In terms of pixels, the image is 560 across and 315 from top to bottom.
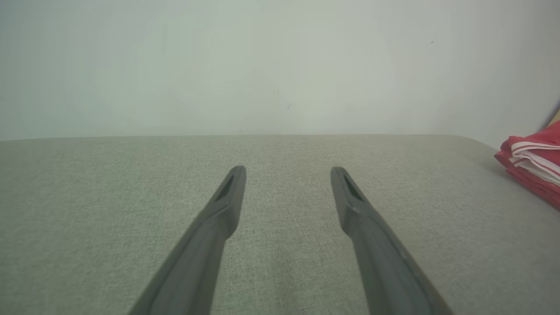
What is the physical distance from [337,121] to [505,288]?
0.50 m

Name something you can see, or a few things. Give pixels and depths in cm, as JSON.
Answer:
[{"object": "pale wall", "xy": [262, 65], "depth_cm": 47.6}]

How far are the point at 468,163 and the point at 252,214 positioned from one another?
1.292ft

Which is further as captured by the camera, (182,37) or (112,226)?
(182,37)

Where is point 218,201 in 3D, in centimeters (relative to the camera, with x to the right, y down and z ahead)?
(-2.4, 1.4, 8.3)

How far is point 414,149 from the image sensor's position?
38.1 centimetres

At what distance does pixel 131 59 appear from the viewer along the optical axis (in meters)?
0.40

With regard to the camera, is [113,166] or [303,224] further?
[113,166]

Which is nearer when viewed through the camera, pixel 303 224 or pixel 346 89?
pixel 303 224

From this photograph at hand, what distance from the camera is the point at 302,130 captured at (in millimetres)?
593

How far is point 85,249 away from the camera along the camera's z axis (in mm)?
147

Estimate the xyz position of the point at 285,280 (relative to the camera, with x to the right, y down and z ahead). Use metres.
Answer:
(0.004, 0.081, 0.148)

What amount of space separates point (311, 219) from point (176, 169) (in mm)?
162

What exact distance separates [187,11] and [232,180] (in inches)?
17.56

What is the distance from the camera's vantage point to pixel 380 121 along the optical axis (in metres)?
0.65

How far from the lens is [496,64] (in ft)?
2.20

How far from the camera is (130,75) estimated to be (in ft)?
1.35

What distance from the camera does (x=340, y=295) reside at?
0.475 feet
